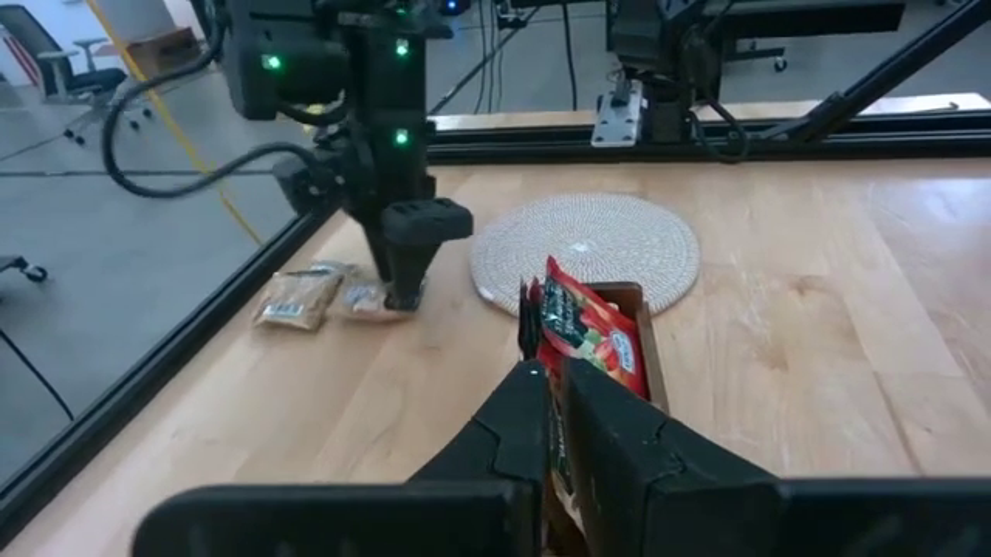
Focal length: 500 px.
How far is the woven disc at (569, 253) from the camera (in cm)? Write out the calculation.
Physical size ≈ 19.6 cm
Opposite edges: (471, 255), (697, 252)
Size in pixels = √((697 − 471)² + (255 − 252)²) = 226 px
Distance from the camera = focal length × physical size / size in pixels = 500 × 19.6 / 226 = 43.4 cm
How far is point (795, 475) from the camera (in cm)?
26.1
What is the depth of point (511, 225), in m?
0.49
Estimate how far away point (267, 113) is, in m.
0.30
